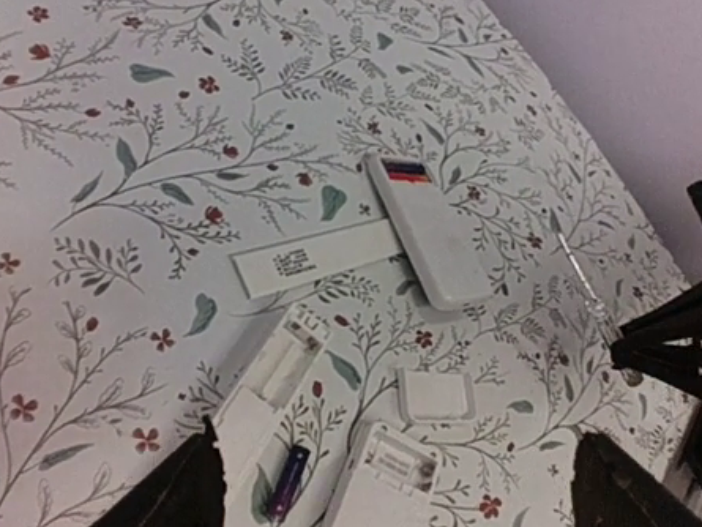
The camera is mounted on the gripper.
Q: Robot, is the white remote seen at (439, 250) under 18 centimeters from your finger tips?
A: no
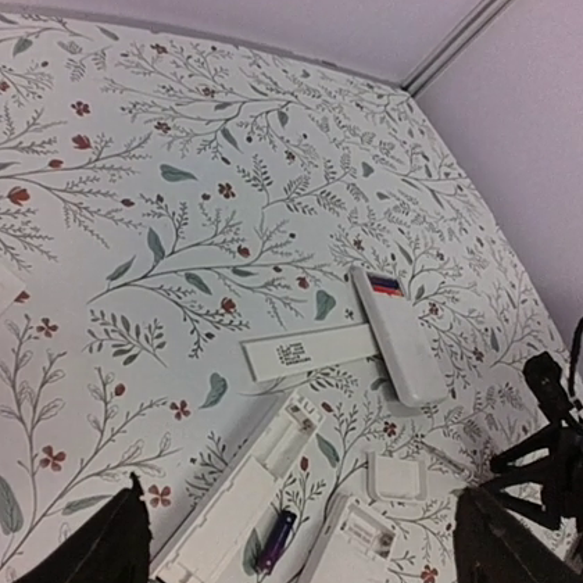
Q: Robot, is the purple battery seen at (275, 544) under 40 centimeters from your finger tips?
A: yes
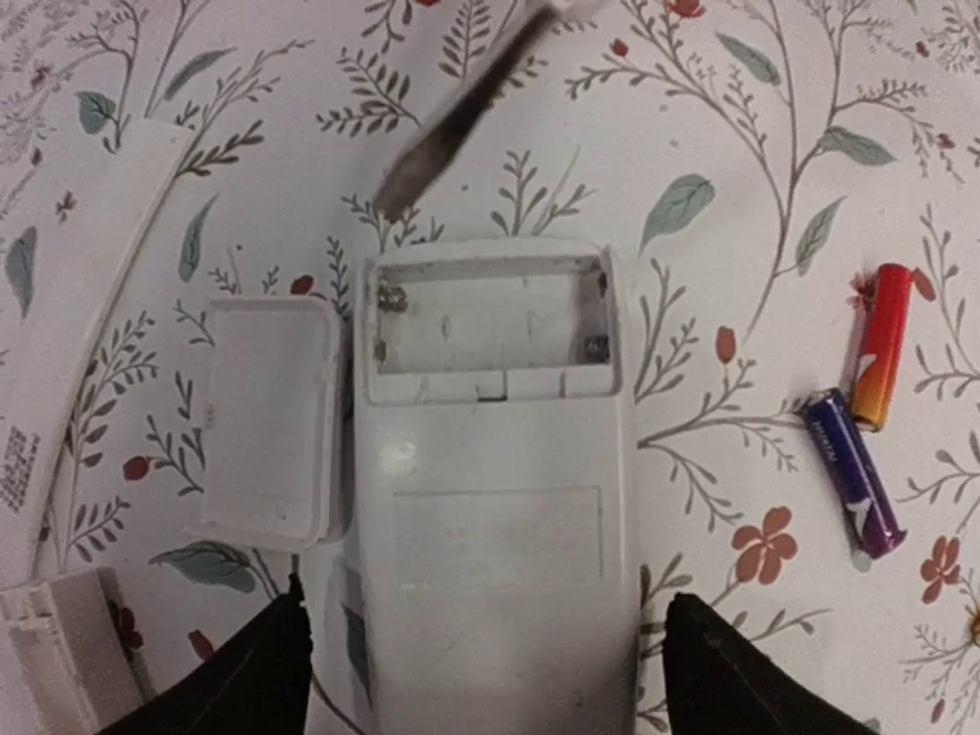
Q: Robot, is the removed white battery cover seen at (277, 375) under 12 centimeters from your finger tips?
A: yes
